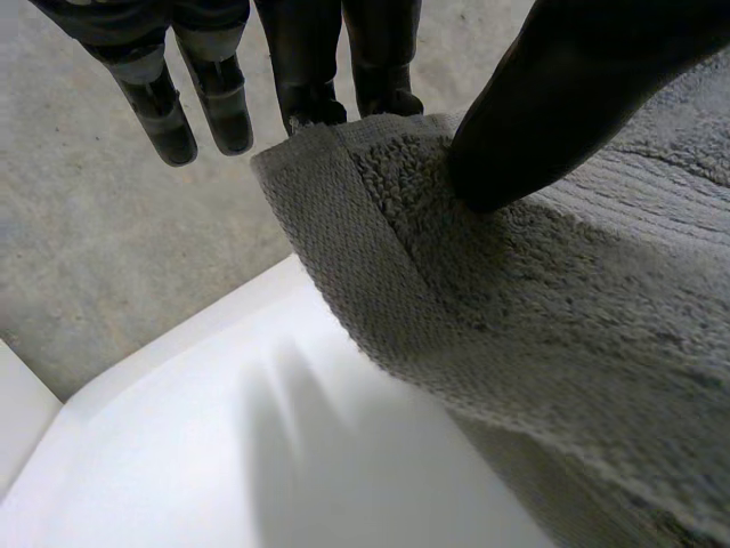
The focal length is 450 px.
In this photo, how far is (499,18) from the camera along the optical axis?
0.606 metres

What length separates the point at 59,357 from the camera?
1.654ft

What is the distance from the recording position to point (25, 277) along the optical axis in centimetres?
47.9

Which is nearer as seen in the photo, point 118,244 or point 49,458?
point 49,458

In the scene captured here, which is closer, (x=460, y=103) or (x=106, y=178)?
(x=106, y=178)

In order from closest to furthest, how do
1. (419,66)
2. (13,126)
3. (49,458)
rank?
(49,458), (13,126), (419,66)

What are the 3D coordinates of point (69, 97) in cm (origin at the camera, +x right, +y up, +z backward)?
(-30.8, 18.7, -46.1)

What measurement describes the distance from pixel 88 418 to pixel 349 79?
465 mm

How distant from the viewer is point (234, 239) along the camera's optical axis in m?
0.545

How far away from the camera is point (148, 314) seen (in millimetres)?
528

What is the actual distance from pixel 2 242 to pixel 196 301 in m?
0.203

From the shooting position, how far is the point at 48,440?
0.405 meters

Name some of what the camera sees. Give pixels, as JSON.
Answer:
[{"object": "towel", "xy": [548, 309]}]

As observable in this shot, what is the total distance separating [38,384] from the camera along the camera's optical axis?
1.566 ft

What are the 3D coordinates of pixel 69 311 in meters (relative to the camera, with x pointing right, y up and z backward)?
(-0.334, -0.037, -0.499)

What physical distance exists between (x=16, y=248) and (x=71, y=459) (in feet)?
0.876

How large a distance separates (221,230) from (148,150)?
4.60 inches

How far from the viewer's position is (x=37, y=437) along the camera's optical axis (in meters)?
0.422
